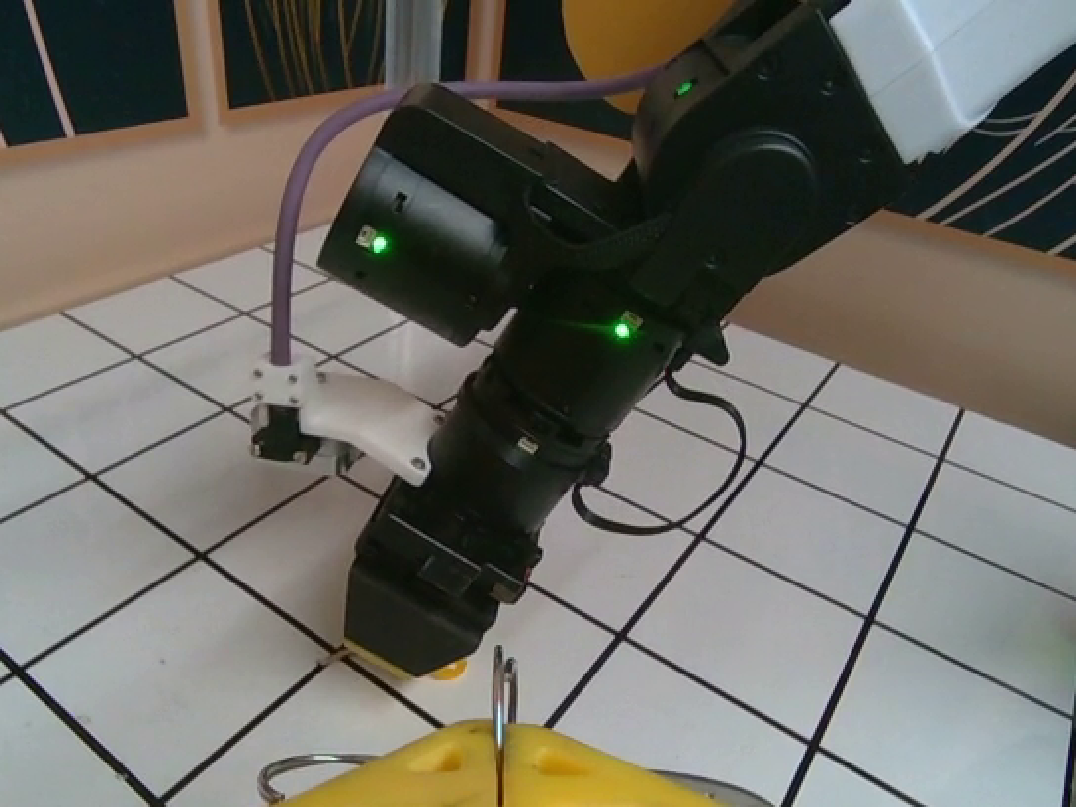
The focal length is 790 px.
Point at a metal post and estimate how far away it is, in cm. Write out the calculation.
Position in the image: (422, 64)
Edges: (387, 42), (440, 44)
Span in the image = √((440 - 387)² + (44 - 42)²) = 53 px
Real span ≈ 5.6 cm
Depth = focal length × real span / span in the image = 790 × 5.6 / 53 = 83.5 cm
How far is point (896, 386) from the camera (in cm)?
63.5
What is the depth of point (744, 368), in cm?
63.6
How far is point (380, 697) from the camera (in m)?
0.354
